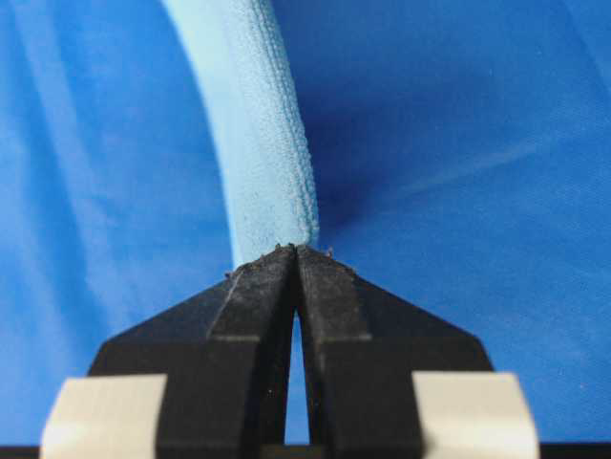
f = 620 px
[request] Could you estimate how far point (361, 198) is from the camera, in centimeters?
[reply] 30.9 cm.
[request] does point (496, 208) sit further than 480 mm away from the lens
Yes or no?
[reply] No.
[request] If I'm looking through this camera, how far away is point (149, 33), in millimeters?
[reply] 340 mm.
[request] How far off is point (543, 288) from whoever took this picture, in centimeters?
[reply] 29.2 cm.
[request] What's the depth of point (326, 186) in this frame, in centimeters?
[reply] 31.2 cm.
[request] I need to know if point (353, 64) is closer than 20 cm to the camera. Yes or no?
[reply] No.
